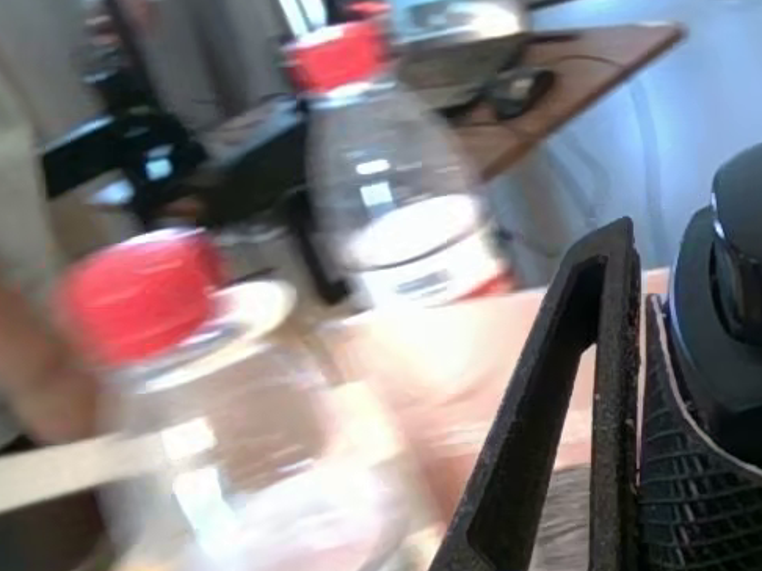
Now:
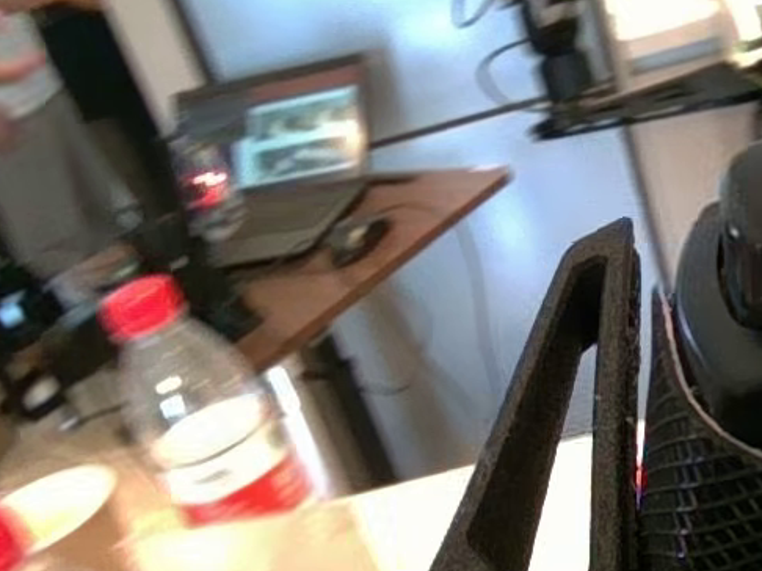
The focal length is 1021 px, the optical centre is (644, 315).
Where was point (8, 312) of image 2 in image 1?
[156, 165]
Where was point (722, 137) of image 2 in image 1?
out of view
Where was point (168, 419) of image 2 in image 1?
[370, 210]
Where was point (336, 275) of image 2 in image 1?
[501, 127]
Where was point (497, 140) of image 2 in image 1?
out of view
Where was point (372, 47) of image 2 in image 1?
out of view
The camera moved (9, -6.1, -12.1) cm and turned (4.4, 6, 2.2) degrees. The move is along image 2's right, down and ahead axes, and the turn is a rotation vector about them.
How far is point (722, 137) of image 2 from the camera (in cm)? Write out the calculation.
In image 1: out of view, so can't triangulate
Depth by eye ≈ 178.0 cm
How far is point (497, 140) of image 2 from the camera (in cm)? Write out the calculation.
In image 1: out of view, so can't triangulate
Depth by eye ≈ 174.3 cm
